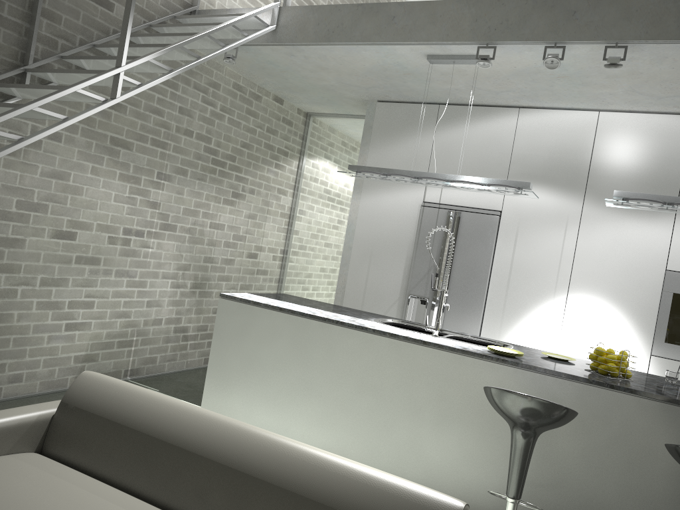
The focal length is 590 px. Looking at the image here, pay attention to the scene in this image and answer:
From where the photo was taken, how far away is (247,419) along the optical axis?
418 cm

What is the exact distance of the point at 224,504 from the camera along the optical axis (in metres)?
2.13

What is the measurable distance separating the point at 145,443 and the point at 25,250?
241 cm

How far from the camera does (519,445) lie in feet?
9.51

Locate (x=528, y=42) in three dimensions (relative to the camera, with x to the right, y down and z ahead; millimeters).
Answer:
(1241, -1399, 3882)

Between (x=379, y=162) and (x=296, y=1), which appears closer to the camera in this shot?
(x=379, y=162)

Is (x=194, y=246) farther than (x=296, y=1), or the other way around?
(x=296, y=1)

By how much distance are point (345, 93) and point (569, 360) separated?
348 cm

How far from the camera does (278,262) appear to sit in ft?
23.1

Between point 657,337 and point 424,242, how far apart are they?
2.11m

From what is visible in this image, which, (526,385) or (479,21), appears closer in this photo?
(526,385)

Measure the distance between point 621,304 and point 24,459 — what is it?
441cm

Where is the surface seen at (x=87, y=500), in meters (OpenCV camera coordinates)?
(-0.91, 0.89, 2.13)

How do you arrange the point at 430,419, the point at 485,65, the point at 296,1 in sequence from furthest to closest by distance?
the point at 296,1
the point at 485,65
the point at 430,419

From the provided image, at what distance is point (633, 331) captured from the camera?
190 inches

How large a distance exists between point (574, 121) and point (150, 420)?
4.33m

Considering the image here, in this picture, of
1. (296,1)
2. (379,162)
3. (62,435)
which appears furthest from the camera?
(296,1)

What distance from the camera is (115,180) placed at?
472 cm

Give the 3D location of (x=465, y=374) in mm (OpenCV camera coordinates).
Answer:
(751, 711, 3513)

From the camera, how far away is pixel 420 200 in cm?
571

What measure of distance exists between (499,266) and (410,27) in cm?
226

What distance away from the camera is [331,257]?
6835mm

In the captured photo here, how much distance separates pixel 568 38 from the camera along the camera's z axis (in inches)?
148
